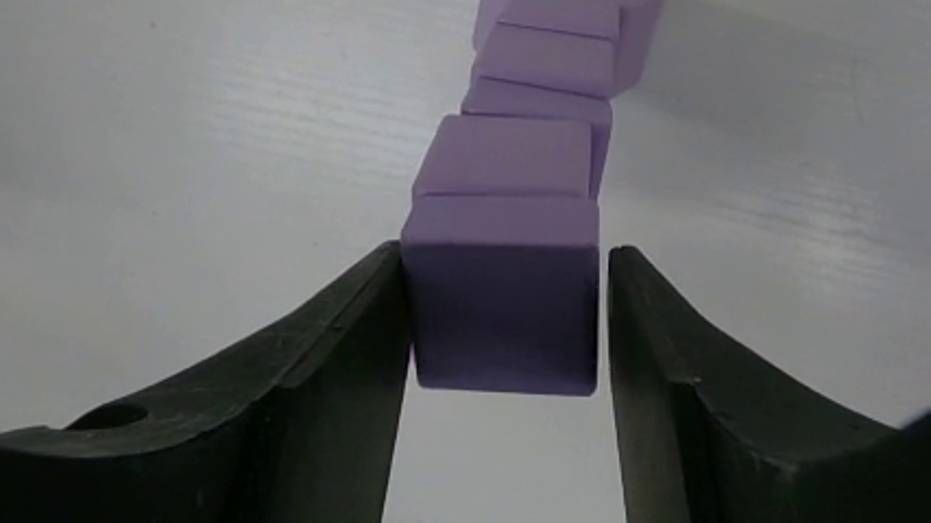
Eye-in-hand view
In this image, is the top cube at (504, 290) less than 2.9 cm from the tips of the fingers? yes
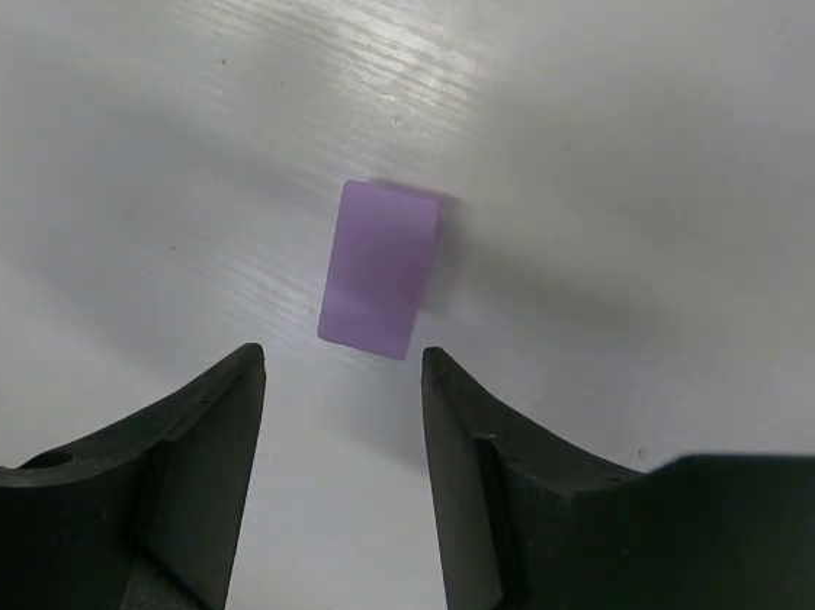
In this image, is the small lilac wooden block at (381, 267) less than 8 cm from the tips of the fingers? yes
